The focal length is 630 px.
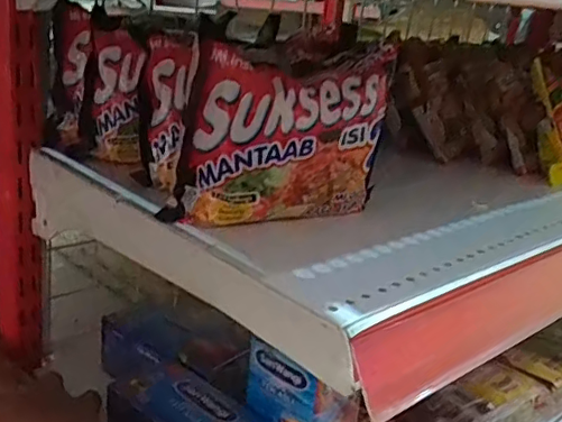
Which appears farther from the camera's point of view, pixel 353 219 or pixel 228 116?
pixel 353 219

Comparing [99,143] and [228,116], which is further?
[99,143]

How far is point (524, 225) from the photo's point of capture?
0.519 meters

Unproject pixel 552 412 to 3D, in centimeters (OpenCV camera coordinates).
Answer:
(23.6, 17.5, 56.5)

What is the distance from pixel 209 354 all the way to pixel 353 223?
242mm

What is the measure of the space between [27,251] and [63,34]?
18.2 centimetres

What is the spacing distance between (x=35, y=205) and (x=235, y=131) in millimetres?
241

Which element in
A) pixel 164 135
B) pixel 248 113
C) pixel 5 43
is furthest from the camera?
pixel 5 43

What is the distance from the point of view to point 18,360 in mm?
542

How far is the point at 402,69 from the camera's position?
25.20 inches

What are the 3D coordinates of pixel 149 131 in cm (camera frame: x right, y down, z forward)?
(-9.0, -5.4, 43.0)

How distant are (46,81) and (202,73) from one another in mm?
228

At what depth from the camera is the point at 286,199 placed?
1.262 feet

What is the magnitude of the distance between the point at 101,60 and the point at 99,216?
0.120 m

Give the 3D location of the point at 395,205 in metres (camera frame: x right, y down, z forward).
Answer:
(0.118, -0.005, 0.660)

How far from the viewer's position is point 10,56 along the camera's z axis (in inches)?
18.59

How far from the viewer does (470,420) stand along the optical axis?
492 mm

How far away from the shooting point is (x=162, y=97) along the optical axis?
1.379 feet

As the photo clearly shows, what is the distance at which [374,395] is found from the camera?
0.827 meters

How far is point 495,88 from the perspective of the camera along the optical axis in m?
0.614

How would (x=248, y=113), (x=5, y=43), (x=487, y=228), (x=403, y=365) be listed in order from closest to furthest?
1. (x=248, y=113)
2. (x=5, y=43)
3. (x=487, y=228)
4. (x=403, y=365)

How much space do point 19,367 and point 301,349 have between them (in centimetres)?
34.5

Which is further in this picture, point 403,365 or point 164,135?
point 403,365
